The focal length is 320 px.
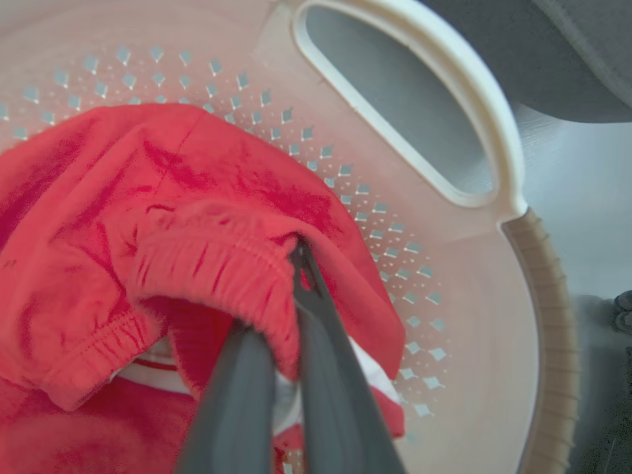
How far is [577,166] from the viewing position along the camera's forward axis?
0.405m

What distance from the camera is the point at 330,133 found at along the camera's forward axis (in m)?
0.138

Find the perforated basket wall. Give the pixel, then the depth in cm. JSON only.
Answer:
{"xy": [453, 342], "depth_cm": 14.0}

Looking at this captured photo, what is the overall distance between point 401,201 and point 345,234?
0.033 metres

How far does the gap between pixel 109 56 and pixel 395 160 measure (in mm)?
127

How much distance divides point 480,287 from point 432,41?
91mm

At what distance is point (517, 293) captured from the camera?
0.120 meters

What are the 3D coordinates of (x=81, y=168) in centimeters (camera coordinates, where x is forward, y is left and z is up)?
(14.4, 11.2, 3.3)

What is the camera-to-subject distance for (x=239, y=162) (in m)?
0.154

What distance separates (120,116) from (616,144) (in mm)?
586

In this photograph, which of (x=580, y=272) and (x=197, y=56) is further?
(x=580, y=272)

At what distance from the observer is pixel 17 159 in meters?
0.133

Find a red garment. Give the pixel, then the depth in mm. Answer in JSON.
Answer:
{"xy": [91, 217], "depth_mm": 141}

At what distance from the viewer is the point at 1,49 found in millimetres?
97

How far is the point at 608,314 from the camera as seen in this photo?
0.375 metres

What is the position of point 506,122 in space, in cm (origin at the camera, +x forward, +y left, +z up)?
(9.4, -5.5, 3.3)

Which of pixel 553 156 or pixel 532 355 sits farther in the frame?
pixel 553 156

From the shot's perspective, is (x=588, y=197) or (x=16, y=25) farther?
(x=588, y=197)

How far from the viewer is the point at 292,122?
144 millimetres
